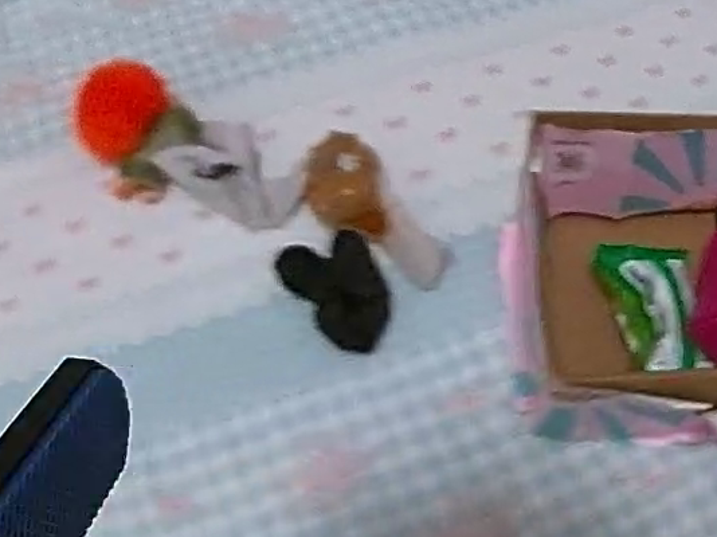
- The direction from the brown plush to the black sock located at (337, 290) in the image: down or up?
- Down.
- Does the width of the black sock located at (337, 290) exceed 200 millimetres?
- No.
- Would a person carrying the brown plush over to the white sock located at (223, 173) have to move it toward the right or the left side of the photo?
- Left.
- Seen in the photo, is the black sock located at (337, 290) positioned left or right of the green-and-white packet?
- Left.
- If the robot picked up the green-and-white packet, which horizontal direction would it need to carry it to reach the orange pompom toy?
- Left.
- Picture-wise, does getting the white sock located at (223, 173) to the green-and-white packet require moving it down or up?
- Down.
